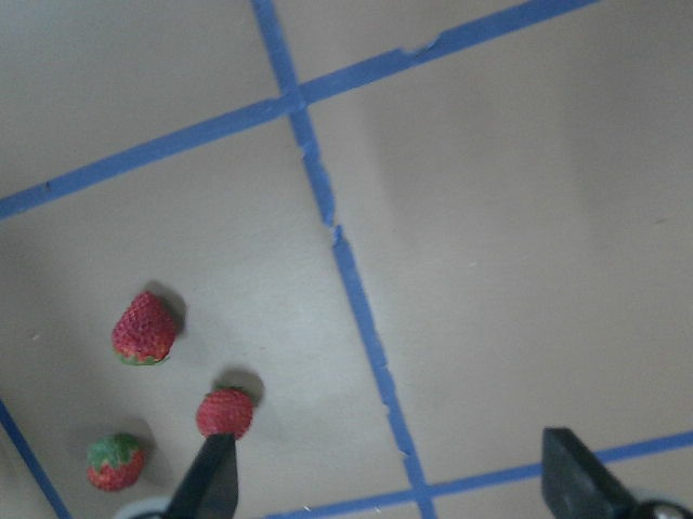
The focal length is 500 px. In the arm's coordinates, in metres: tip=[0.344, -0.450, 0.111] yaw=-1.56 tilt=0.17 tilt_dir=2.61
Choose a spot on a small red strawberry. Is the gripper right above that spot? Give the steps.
Small red strawberry: at (143, 335)
Where the gripper would land: (391, 317)
Offset right in the picture ≈ -0.124 m
Offset up in the picture ≈ -0.001 m
Picture right, in the arm's axes = (cos(yaw), sin(yaw)) = (cos(-1.56), sin(-1.56)) = (0.011, -1.000)
Picture up, in the arm's axes = (-sin(yaw), cos(yaw)) = (1.000, 0.011)
Move = offset right * picture right + offset up * picture up = -0.124 * (0.011, -1.000) + (-0.001) * (1.000, 0.011) = (-0.002, 0.124) m
Goal = tip + move = (0.344, -0.450) + (-0.002, 0.124) = (0.342, -0.326) m
Length of the move = sqrt((-0.002)^2 + 0.124^2) = 0.124 m
Lined up (within 0.02 m)? 0.124 >= 0.02, so no
